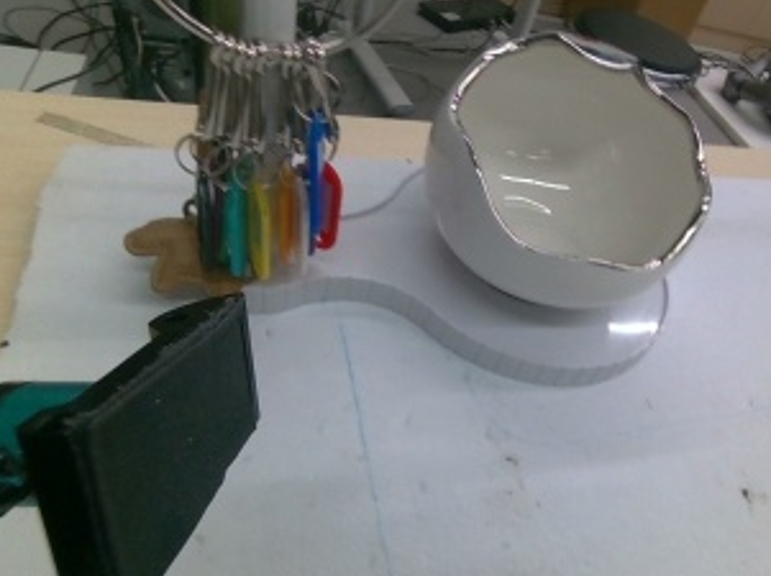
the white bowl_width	126 mm
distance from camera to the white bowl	313 mm
